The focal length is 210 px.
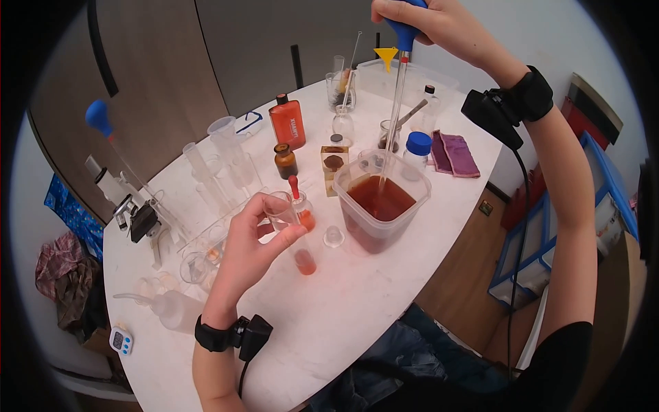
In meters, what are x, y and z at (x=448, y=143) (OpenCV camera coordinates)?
(0.323, -0.189, 0.501)

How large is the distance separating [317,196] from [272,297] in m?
0.221

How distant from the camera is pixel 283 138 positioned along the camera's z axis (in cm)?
49.1

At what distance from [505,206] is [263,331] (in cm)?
179.0

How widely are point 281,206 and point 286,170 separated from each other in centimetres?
27.4

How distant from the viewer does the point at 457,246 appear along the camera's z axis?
4.114 ft

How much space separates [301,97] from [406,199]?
707 millimetres

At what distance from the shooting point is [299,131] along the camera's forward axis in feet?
1.655

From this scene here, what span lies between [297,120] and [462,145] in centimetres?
45.9

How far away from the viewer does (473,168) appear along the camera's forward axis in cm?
44.4

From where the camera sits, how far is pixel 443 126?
2.109 feet

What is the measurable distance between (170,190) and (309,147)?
1.460 feet

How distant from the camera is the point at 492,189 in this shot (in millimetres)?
1342

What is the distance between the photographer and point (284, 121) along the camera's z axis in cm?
45.7

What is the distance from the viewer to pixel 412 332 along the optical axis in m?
0.420

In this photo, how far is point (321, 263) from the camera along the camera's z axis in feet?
1.146

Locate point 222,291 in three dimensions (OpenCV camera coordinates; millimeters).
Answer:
(-111, 81, 183)

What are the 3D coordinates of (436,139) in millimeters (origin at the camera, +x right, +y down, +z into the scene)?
(295, -203, 521)
